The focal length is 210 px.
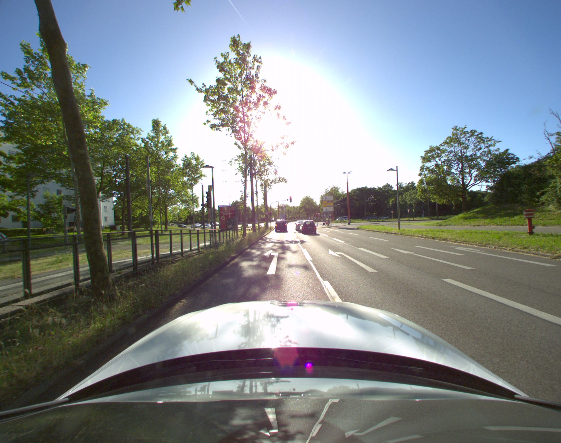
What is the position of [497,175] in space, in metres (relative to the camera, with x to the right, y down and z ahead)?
(22.29, -4.65, 21.93)

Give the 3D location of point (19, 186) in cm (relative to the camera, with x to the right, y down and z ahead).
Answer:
(-2520, -312, 1994)

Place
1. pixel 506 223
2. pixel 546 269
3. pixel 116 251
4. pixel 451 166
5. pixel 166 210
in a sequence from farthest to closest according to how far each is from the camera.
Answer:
pixel 166 210
pixel 451 166
pixel 506 223
pixel 116 251
pixel 546 269

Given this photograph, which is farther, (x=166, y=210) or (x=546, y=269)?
(x=166, y=210)

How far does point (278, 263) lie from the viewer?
760 centimetres

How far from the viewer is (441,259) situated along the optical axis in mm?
7665

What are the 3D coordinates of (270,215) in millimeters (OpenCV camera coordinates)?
(-2586, -824, 39381)

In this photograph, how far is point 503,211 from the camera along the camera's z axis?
64.9 ft

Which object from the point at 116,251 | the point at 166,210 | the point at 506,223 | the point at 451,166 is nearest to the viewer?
the point at 116,251

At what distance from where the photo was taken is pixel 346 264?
7.14 m

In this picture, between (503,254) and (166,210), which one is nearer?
(503,254)

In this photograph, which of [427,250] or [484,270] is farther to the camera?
[427,250]

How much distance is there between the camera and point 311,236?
19052mm

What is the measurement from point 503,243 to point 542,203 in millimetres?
14406

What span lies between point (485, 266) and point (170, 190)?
149 ft

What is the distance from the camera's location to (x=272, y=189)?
3434 centimetres

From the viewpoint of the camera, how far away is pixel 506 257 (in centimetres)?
748

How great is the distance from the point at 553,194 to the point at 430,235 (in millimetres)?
10842

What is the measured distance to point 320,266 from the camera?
6889mm

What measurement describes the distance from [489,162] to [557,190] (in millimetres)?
7684

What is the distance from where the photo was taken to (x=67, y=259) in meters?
8.91

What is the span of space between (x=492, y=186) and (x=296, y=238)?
22107 millimetres

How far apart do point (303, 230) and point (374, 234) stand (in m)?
7.32
